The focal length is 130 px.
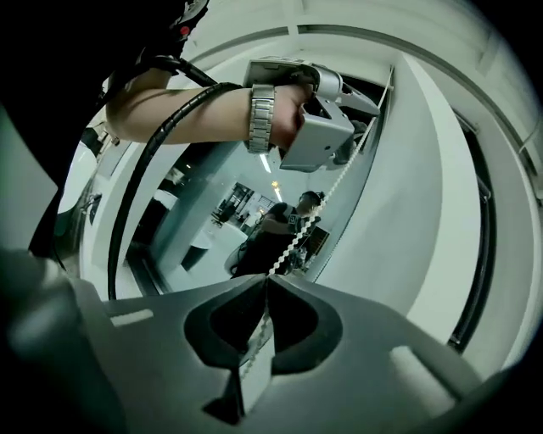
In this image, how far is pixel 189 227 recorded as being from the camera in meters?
0.774

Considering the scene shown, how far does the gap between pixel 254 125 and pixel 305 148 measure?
0.189ft

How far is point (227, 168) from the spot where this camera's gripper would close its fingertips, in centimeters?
83.6

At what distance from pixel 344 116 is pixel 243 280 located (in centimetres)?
17.3

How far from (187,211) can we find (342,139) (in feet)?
2.799

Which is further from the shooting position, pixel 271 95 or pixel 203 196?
pixel 203 196

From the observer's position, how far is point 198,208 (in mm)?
776

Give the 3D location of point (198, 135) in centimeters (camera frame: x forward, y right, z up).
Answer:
(12.3, -8.3, 9.2)

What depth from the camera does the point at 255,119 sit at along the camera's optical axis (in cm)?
11.2

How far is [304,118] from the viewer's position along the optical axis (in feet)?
0.273

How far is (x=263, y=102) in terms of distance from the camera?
104mm

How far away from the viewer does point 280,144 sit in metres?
0.127

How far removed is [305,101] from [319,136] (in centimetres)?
5.6

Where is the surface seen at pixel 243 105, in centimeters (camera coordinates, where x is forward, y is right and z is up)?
(10.7, -2.8, 11.3)

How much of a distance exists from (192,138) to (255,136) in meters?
0.077

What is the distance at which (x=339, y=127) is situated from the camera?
90mm

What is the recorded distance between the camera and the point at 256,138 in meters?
0.128

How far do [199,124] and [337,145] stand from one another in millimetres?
145

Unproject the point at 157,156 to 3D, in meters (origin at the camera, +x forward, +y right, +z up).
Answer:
(0.413, -0.482, 0.249)

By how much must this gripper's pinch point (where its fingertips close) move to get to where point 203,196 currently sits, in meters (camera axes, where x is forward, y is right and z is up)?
(0.652, -0.422, 0.171)

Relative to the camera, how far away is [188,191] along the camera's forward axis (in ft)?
2.401
